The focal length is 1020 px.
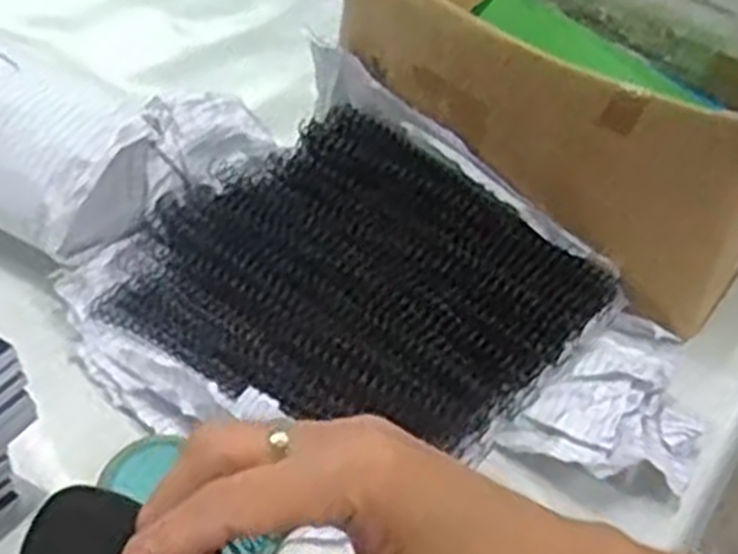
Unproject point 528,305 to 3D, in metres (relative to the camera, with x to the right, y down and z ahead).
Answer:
(0.092, 0.017, 0.580)

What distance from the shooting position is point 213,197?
624 millimetres

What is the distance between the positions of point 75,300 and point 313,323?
0.135 metres

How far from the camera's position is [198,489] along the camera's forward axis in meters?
0.301

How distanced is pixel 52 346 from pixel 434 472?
12.90 inches

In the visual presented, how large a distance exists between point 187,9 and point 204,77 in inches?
3.72

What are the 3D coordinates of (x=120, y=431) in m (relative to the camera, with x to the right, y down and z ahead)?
(-0.125, 0.079, 0.534)

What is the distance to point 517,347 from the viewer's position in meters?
0.559

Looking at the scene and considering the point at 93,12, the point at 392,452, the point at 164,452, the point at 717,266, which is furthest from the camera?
the point at 93,12

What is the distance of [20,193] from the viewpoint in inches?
22.47

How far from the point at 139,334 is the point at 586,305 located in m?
0.255

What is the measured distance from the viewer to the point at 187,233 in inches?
23.74

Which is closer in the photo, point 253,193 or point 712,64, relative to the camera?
point 253,193

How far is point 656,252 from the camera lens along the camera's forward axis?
569 millimetres

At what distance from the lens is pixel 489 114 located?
0.582 metres

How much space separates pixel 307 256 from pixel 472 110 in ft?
0.420

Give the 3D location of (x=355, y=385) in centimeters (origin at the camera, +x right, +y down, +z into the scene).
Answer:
(-0.6, 5.6, 53.0)

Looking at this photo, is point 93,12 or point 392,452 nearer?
point 392,452

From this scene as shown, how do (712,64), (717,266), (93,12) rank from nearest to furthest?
(717,266), (712,64), (93,12)

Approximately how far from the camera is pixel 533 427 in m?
0.527

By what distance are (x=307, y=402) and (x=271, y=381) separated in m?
0.025

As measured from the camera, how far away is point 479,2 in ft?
2.549
